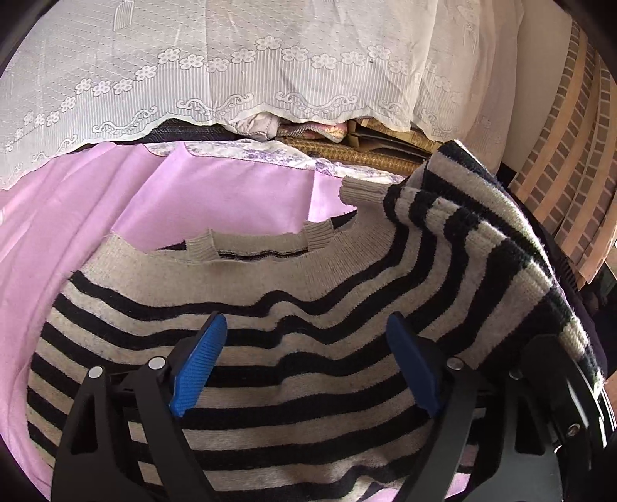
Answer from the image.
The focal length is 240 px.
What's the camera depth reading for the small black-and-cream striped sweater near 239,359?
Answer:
13.6 cm
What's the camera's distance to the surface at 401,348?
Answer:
8.9 cm
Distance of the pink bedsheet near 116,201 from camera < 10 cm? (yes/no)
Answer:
No
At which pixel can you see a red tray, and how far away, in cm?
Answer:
I can't spot any red tray.
